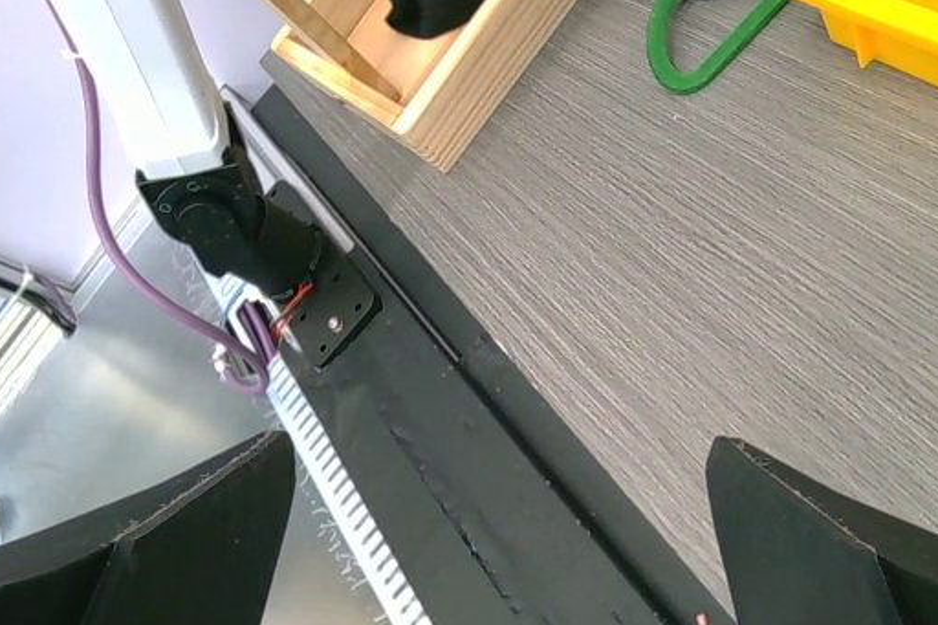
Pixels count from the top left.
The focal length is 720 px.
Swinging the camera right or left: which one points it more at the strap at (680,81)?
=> right
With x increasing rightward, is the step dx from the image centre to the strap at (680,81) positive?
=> yes
